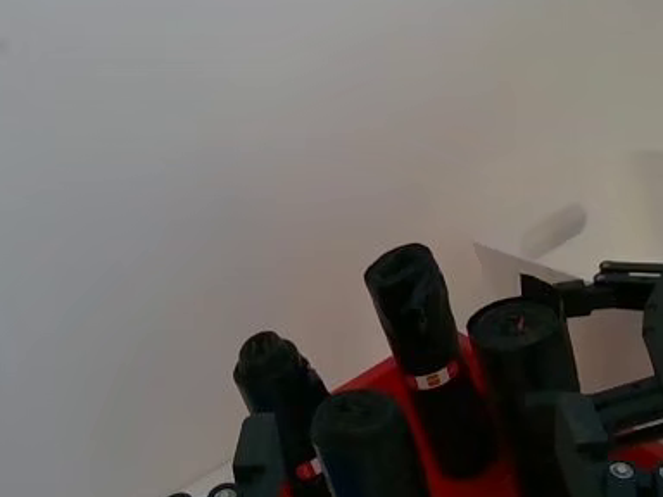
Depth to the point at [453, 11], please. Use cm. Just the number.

54.8

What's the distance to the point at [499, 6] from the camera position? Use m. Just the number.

0.565

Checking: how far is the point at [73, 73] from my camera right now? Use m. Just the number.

0.448

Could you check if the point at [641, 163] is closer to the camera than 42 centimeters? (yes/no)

no

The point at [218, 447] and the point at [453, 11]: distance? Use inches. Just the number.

15.8

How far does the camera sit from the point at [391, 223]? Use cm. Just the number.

57.3

